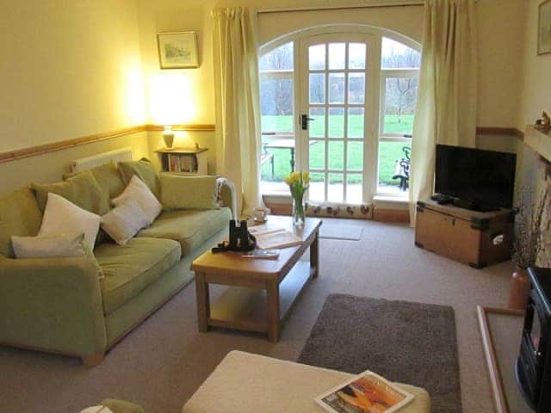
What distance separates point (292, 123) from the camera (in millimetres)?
5422

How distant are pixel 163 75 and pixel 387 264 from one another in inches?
126

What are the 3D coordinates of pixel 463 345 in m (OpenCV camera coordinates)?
(1.05, 0.78, 2.79)

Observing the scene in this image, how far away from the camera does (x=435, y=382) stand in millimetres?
2461

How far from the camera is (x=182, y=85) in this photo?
17.8ft

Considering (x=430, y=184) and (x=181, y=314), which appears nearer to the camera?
(x=181, y=314)

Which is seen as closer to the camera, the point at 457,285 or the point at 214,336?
the point at 214,336

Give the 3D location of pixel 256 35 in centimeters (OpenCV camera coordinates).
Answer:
(-19, -174, 508)

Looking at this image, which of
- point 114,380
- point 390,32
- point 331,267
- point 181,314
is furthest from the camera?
point 390,32

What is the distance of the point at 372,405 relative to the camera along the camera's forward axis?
172 cm

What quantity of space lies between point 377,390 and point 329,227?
3.24m

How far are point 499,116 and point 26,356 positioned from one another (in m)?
4.28

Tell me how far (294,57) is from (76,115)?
2.25 meters

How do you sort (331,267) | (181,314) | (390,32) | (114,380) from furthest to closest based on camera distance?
(390,32), (331,267), (181,314), (114,380)

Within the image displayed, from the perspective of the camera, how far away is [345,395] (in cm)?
178

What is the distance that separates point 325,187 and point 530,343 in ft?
11.3

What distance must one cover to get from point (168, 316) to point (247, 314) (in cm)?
56

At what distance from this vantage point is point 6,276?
2668 millimetres

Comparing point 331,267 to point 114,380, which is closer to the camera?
point 114,380

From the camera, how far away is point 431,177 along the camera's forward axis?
483cm

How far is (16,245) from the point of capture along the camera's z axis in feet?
9.00

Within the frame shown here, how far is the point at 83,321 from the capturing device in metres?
2.64

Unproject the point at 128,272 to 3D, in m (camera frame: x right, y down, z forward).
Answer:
(-0.86, 0.39, 2.94)
